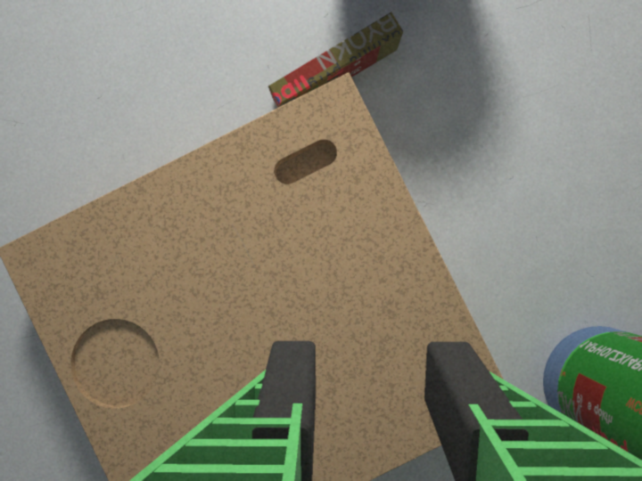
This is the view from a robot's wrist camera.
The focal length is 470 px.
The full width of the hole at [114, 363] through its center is 4 centimetres.
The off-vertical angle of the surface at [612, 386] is 0 degrees.
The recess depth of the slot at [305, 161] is 1 centimetre.
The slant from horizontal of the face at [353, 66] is 89 degrees.
